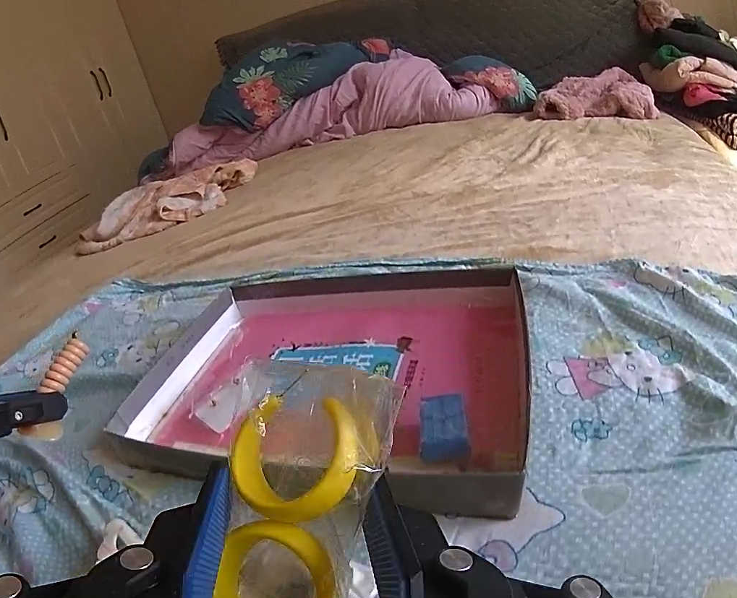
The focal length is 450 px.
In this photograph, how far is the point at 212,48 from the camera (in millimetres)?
2274

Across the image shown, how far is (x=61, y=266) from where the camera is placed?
98.9cm

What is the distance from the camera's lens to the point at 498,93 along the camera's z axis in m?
1.348

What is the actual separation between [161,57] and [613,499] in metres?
3.134

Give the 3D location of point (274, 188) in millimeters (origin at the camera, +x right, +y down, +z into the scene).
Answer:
(-216, -270, 1026)

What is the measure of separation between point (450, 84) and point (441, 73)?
0.054 meters

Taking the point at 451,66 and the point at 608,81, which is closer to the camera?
the point at 608,81

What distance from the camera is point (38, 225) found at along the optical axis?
186.9 cm

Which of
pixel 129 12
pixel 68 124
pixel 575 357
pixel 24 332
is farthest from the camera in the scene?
pixel 129 12

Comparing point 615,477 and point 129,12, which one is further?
point 129,12

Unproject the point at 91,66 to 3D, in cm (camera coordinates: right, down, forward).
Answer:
(-160.3, -153.5, 208.8)

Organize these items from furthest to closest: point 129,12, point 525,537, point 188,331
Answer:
point 129,12
point 188,331
point 525,537

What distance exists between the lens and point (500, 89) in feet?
4.381

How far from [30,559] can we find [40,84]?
2621 mm

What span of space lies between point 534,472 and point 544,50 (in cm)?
190.8

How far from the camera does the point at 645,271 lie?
0.394 meters

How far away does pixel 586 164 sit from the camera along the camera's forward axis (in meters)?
0.776

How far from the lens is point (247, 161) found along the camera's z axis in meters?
1.225

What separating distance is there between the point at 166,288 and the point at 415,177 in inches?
20.14

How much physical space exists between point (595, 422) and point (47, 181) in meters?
2.599

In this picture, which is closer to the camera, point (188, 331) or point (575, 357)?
point (575, 357)

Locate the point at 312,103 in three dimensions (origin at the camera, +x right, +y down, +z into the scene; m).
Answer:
(-0.168, -0.686, 1.435)

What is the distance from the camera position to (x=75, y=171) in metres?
2.077
